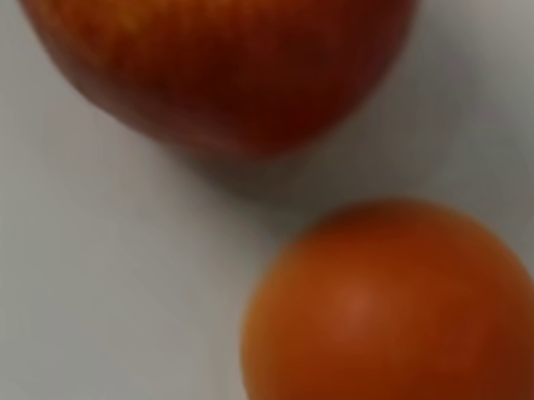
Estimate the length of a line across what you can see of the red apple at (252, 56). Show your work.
Actual size ≈ 6.4 cm
Edges: (51, 56), (396, 56)
Size in pixels = 396 - 51 = 345 px
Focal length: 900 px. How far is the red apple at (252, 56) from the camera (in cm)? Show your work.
Depth = focal length · actual size / size in pixels = 900 · 6.4 / 345 = 16.7 cm
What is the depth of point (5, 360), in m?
0.217
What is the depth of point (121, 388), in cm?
22.1
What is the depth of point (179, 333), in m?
0.223
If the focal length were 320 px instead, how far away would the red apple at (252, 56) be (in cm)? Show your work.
Depth = focal length · actual size / size in pixels = 320 · 6.4 / 345 = 5.9 cm
